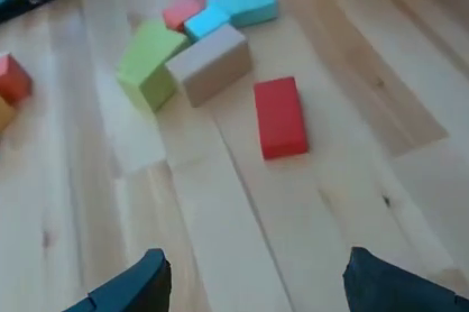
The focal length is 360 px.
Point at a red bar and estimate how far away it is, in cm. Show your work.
Pixel: (279, 116)
Edge pixels: (258, 121), (303, 114)
Size in the image = √((303 − 258)² + (121 − 114)²) = 46 px
Physical size ≈ 3.1 cm
Distance = focal length × physical size / size in the image = 360 × 3.1 / 46 = 24.3 cm
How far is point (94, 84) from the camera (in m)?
0.336
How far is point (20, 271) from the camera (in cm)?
25.7
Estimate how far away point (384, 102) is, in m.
0.251
